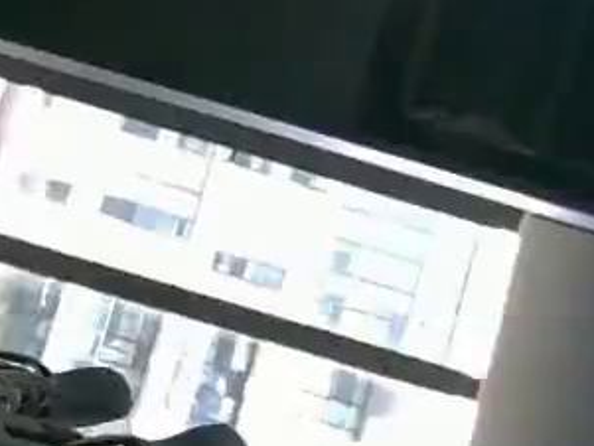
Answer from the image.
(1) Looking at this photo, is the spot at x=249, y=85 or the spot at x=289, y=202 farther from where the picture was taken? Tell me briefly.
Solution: The spot at x=289, y=202, by depth.
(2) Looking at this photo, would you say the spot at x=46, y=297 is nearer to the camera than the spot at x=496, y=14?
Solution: No
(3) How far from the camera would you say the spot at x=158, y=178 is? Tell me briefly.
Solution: That's 3.08 m.
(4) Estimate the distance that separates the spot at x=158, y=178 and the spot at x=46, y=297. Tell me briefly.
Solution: Looks like 0.59 m.
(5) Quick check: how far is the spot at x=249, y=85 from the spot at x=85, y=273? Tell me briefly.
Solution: The distance is about 2.68 m.
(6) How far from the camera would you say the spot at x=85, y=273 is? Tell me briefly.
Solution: It's 3.01 m away.
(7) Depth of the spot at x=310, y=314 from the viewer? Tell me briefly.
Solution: Its depth is about 3.08 m.
